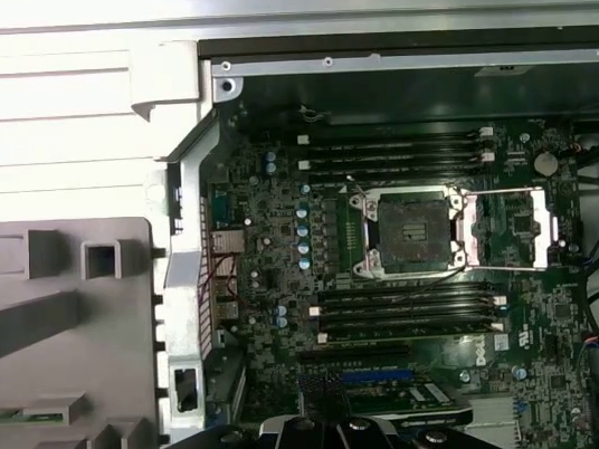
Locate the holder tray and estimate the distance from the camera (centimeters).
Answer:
[41, 327], 31.8 centimeters

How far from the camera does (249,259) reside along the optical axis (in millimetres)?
360

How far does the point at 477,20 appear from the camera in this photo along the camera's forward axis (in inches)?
15.37

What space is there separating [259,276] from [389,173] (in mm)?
135

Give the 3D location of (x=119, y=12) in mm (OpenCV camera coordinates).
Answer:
(-158, -186, 382)

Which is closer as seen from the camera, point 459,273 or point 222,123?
point 222,123

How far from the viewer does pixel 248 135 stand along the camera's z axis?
1.193 ft

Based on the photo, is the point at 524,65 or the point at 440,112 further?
the point at 440,112

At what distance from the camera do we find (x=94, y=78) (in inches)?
14.98

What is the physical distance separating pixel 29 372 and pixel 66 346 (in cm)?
3.7

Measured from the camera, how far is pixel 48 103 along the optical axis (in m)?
0.379

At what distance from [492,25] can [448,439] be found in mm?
388

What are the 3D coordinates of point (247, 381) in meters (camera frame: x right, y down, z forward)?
(-0.042, 0.127, 0.358)

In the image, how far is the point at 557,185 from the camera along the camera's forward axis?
372mm

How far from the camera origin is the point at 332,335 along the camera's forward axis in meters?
0.358

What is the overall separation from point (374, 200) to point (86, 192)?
0.245 meters

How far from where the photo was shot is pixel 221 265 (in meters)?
0.332

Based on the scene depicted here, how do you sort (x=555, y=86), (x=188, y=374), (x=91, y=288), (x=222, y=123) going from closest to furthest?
(x=188, y=374), (x=222, y=123), (x=555, y=86), (x=91, y=288)
